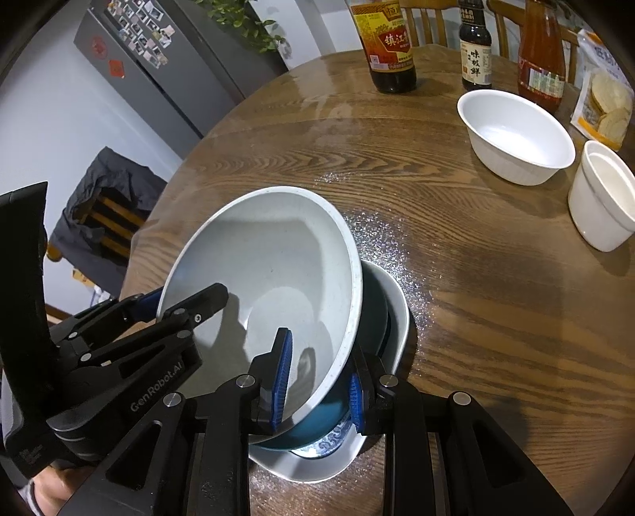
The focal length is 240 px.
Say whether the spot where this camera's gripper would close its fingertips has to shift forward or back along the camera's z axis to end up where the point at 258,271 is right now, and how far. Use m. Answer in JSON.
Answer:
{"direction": "forward", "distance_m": 0.045}

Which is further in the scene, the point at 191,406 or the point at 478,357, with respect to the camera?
the point at 478,357

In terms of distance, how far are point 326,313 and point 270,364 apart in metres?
0.061

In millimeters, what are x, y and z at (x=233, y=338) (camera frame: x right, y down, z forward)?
(-60, 50, 169)

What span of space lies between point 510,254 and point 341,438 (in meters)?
0.171

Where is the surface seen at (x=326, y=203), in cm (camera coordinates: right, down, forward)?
(0.5, -3.5, 12.1)

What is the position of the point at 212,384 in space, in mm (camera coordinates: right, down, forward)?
(-68, 74, 140)

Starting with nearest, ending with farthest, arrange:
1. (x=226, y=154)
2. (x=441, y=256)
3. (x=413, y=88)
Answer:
(x=441, y=256) → (x=413, y=88) → (x=226, y=154)

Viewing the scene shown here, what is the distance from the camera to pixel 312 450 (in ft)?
0.409

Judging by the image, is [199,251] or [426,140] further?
[426,140]

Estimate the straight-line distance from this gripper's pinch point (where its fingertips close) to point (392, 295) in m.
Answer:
0.048

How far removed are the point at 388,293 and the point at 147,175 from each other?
96.0cm

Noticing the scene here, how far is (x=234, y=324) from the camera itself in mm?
173

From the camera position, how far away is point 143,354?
8.1 centimetres

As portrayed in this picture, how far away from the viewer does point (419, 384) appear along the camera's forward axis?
130 mm

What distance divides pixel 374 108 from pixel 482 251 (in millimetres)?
222

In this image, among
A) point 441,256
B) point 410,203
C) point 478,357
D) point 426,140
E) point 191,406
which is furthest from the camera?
point 426,140

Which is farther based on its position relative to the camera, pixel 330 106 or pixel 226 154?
pixel 226 154

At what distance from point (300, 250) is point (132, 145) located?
183.3cm

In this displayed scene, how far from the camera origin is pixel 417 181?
18.9 cm

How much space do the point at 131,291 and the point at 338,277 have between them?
318 millimetres

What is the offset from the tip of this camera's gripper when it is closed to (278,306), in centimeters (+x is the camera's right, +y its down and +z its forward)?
(-2.7, -1.2, 4.1)

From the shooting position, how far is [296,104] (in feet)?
1.053

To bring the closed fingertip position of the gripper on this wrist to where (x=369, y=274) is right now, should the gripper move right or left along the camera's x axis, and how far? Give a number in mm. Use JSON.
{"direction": "right", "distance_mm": 30}

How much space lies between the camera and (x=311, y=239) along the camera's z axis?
14.6 centimetres

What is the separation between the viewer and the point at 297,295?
0.165 metres

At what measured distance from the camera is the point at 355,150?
9.03 inches
